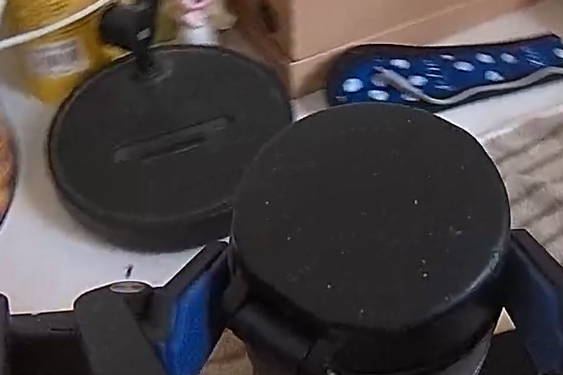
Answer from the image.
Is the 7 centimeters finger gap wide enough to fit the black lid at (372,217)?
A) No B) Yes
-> B) Yes
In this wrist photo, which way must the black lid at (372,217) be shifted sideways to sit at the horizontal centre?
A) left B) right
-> A) left
